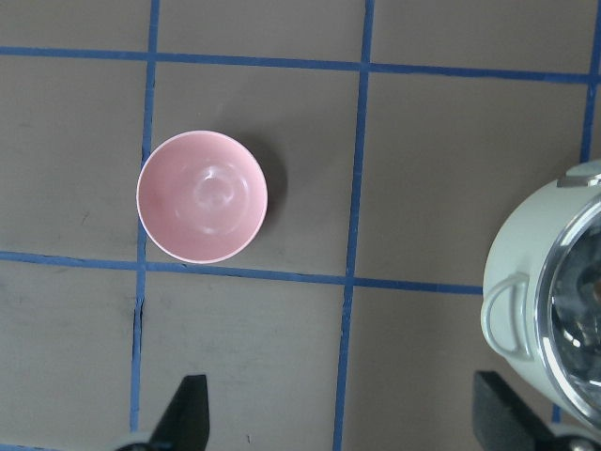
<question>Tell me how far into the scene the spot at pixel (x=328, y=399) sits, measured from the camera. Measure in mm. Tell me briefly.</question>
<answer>497 millimetres, roughly.</answer>
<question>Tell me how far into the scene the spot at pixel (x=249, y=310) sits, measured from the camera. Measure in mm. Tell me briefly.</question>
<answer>498 millimetres, roughly.</answer>
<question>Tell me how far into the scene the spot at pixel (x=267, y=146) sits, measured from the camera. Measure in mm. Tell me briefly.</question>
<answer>489 millimetres, roughly.</answer>
